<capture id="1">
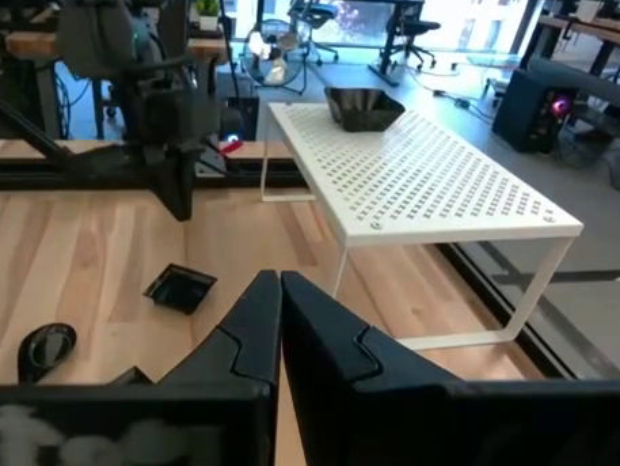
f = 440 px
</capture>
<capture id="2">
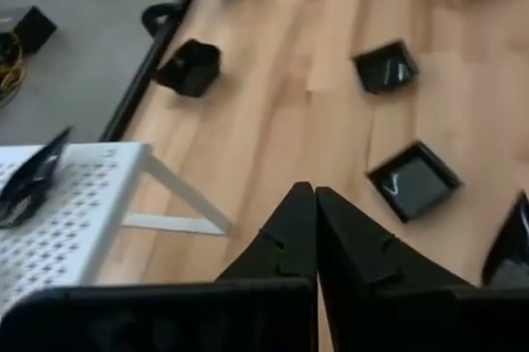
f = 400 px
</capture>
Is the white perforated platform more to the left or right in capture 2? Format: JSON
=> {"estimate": "left"}
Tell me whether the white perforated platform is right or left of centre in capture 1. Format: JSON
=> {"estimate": "right"}
